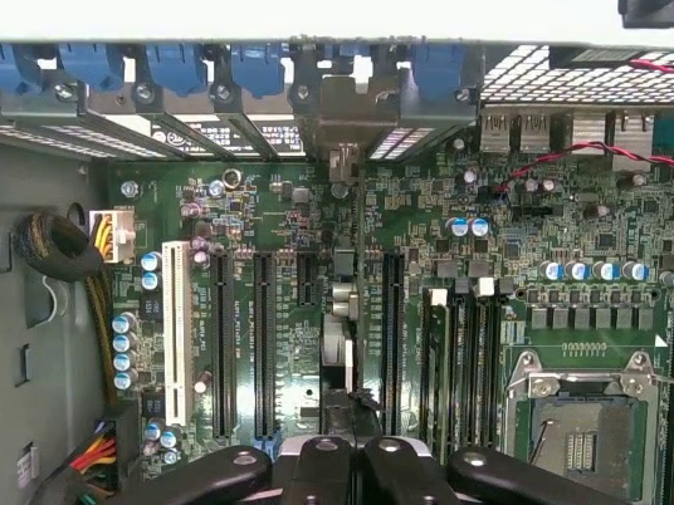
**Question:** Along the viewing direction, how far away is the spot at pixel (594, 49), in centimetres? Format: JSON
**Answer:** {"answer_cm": 10}

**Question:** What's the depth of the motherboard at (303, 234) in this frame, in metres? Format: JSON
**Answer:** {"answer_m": 0.24}

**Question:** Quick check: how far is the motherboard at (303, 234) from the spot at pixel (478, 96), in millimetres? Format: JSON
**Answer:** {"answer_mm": 125}

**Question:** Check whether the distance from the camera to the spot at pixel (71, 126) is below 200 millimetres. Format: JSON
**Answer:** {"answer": true}

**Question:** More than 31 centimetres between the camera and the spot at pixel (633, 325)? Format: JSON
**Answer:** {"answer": false}

